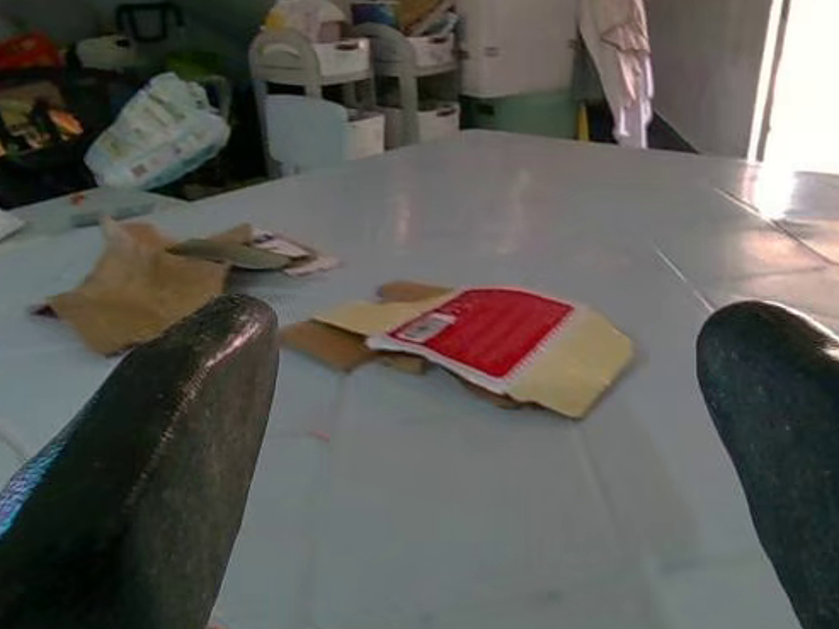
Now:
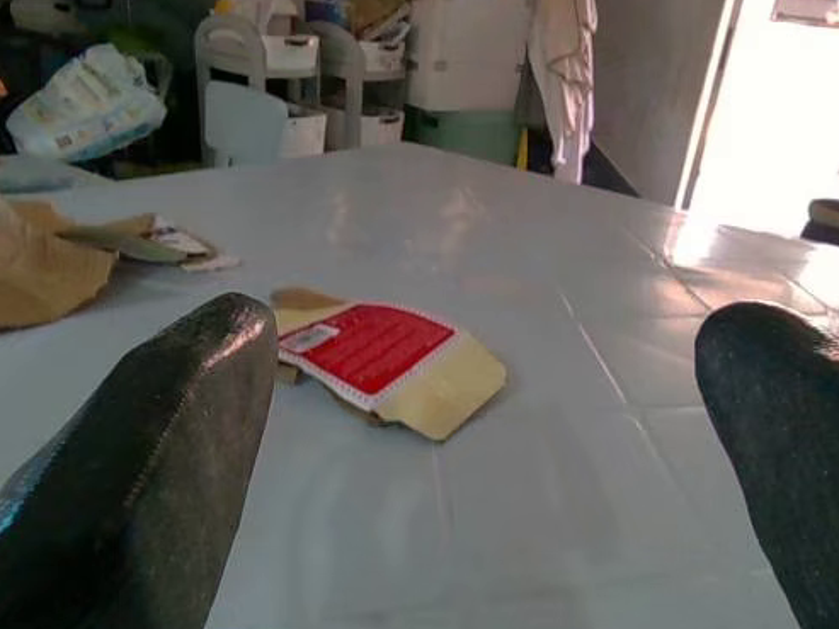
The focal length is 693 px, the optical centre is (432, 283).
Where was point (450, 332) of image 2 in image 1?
[568, 308]
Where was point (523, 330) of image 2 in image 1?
[636, 300]
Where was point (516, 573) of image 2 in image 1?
[687, 544]
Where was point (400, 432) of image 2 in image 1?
[536, 412]
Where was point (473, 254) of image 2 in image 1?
[567, 230]
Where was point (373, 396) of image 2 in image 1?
[503, 379]
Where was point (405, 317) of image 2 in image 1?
[519, 297]
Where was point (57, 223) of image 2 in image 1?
[162, 242]
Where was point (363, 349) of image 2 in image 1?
[483, 333]
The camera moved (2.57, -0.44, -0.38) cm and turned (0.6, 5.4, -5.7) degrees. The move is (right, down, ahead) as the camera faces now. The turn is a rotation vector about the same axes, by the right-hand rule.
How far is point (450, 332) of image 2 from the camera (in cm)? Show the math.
Same point in image 1: (568, 308)
Lens distortion: small
Without the rotation = (568, 308) rotated by (-0.6, -5.4, 5.7) degrees = (498, 325)
Parallax in x = 498 - 450 = 48 px
Pixels from centre = 498 - 432 = 66 px
Depth = (focal length * move right - pixels from centre * move ahead) / parallax = (693 * 2.57 - 66 * (-0.38)) / 48 = (1781.01 - (-25.08)) / 48 = 1806.09 / 48 = 37.6 cm
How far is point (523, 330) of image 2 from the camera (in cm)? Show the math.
Same point in image 1: (636, 300)
Lens distortion: small
Without the rotation = (636, 300) rotated by (-0.6, -5.4, 5.7) degrees = (564, 323)
Parallax in x = 564 - 523 = 41 px
Pixels from centre = 564 - 432 = 132 px
Depth = (focal length * move right - pixels from centre * move ahead) / parallax = (693 * 2.57 - 132 * (-0.38)) / 41 = (1781.01 - (-50.16)) / 41 = 1831.17 / 41 = 44.7 cm
